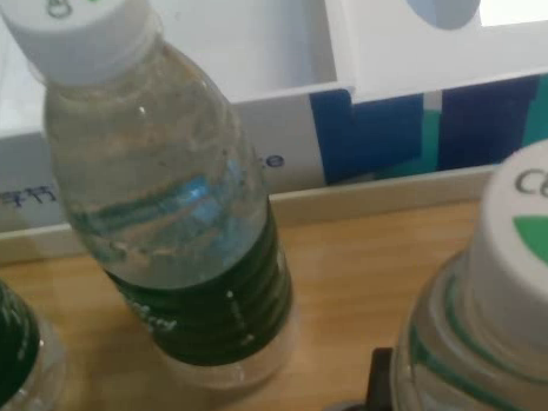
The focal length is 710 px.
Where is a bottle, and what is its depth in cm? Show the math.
Location: (165, 200)
Endpoints: (61, 203), (249, 143)
Size in pixels = √((249 - 61)² + (203 - 143)²) = 197 px
Real size ≈ 5.7 cm
Depth = focal length · real size / size in pixels = 710 · 5.7 / 197 = 20.5 cm
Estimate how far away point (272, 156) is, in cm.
32.4
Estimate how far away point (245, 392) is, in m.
0.311
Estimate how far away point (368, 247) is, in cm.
34.3
